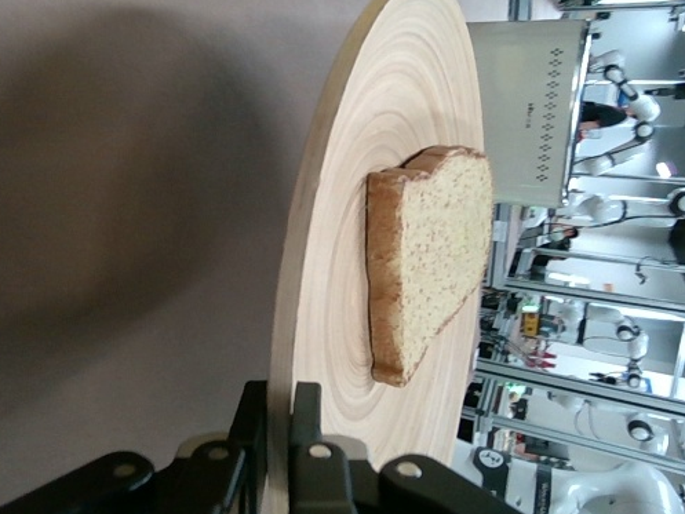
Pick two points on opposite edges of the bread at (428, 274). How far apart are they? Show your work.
True span ≈ 10.6 cm
Edges: (428, 148), (428, 345)
Span in pixels = 345 - 148 = 197 px
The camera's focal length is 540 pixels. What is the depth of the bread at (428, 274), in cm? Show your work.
Depth = focal length * true span / span in pixels = 540 * 10.6 / 197 = 29.1 cm
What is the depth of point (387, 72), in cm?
22.6
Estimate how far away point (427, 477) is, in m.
0.107
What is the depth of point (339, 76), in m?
0.171
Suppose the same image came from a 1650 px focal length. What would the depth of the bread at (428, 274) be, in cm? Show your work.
Depth = focal length * true span / span in pixels = 1650 * 10.6 / 197 = 88.8 cm
